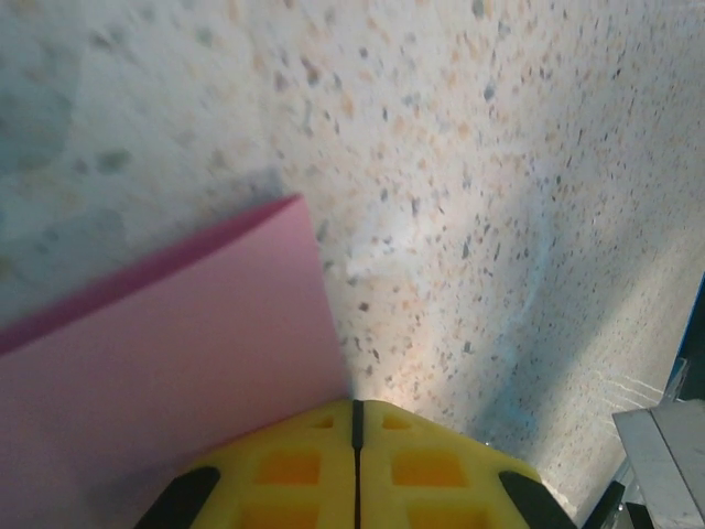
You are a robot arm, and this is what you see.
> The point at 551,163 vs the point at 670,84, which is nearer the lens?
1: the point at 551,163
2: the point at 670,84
1
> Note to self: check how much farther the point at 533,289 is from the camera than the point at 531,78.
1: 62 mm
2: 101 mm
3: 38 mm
3
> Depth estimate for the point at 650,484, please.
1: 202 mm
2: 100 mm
2
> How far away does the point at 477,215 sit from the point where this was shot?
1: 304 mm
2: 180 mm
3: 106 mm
3
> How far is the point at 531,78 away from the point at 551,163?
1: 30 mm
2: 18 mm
1
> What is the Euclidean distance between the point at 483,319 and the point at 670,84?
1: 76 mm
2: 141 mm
2
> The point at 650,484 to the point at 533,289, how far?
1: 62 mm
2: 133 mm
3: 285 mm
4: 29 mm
1
